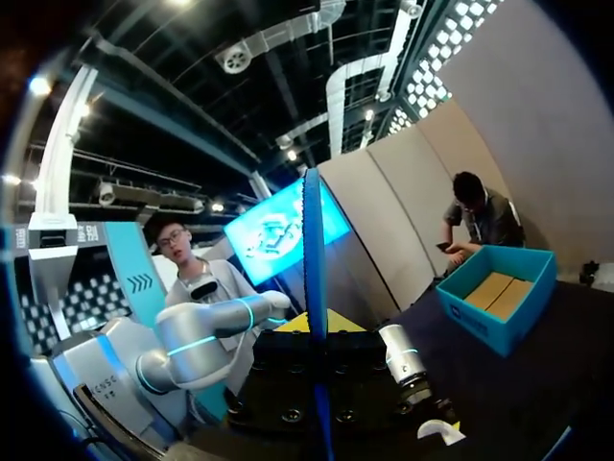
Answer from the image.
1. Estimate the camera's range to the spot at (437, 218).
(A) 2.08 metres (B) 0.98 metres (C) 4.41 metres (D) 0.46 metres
(A)
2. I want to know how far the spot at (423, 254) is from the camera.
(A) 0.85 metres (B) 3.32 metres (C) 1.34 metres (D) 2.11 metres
(D)
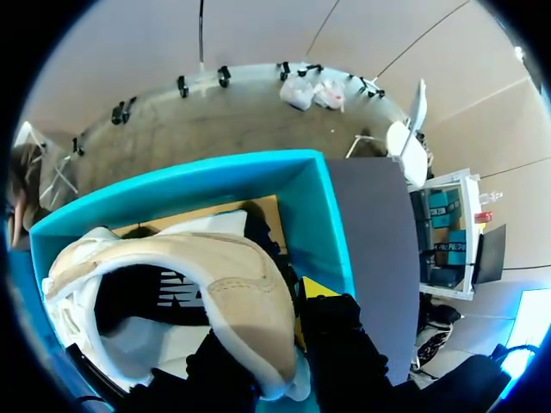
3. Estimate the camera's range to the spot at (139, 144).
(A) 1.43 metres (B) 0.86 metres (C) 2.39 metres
(B)
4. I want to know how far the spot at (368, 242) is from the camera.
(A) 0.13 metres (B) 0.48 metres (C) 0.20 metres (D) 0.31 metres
(D)
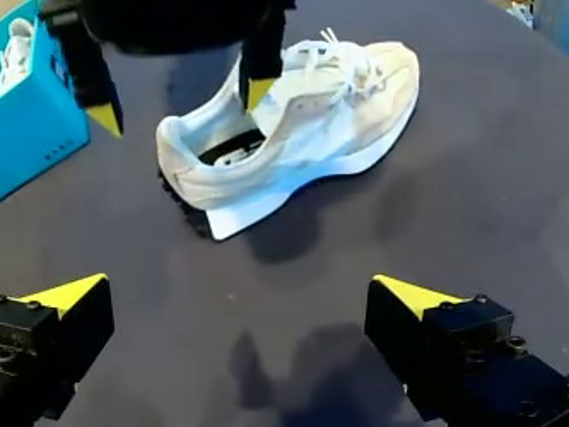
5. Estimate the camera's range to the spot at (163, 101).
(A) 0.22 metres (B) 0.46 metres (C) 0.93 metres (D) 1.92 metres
(B)
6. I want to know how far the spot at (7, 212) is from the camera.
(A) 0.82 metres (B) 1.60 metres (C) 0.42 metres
(C)
